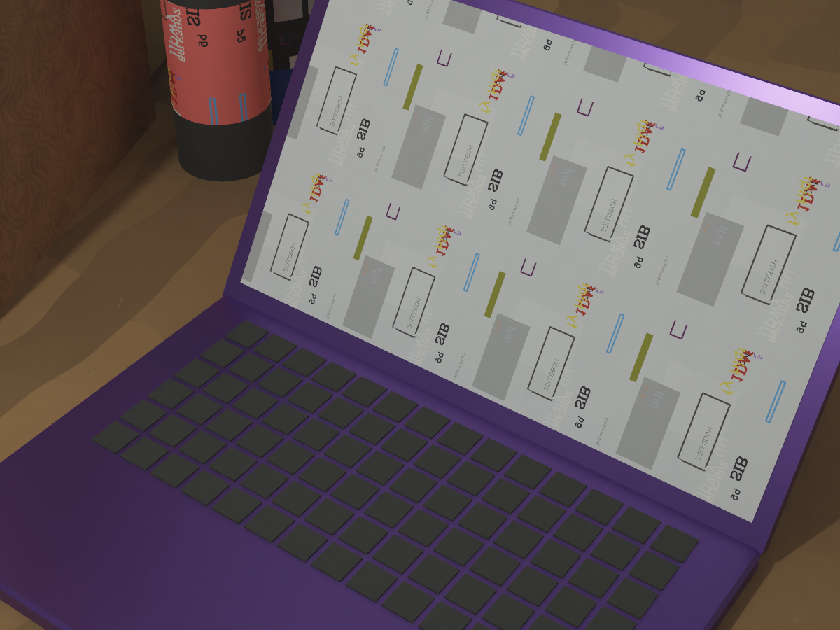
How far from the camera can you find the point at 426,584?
1.999 ft

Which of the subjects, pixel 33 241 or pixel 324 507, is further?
pixel 33 241

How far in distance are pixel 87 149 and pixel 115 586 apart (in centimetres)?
32.4

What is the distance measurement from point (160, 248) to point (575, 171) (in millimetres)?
269

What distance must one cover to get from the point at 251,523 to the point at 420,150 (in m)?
0.20

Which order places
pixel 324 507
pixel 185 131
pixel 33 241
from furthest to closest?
pixel 185 131 > pixel 33 241 > pixel 324 507

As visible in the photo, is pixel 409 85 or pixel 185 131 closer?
pixel 409 85

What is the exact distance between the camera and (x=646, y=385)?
651 mm

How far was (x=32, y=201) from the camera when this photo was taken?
790 millimetres

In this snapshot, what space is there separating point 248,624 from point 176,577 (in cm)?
4.1

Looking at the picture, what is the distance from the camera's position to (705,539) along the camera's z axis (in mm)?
632

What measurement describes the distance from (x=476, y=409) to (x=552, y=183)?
0.379 feet

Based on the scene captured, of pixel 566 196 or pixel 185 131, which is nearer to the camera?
pixel 566 196

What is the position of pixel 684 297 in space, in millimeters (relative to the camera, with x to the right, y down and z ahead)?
(119, -8, 642)

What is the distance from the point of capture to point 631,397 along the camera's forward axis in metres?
0.66

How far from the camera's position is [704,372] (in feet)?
2.09

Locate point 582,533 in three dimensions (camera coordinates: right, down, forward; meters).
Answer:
(0.072, 0.096, 0.633)

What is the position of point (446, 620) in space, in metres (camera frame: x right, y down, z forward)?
(0.011, 0.127, 0.594)

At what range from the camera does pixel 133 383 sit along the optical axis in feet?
2.33

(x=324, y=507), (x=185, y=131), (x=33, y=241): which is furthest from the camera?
(x=185, y=131)

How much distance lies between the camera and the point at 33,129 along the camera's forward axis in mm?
776

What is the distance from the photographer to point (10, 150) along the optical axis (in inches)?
29.79

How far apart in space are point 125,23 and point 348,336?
270mm
